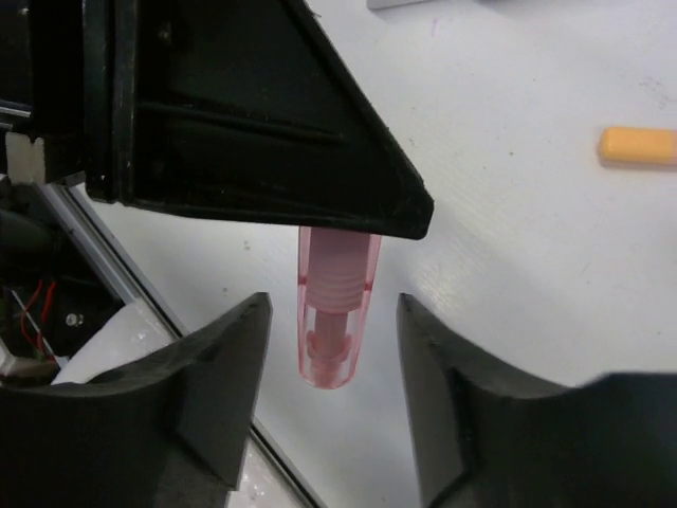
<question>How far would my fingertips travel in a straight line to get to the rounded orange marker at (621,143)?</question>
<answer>255 mm</answer>
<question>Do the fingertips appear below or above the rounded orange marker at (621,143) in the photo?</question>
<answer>Below</answer>
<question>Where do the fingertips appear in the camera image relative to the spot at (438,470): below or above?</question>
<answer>Above</answer>
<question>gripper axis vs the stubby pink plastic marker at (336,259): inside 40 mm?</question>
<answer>Yes</answer>
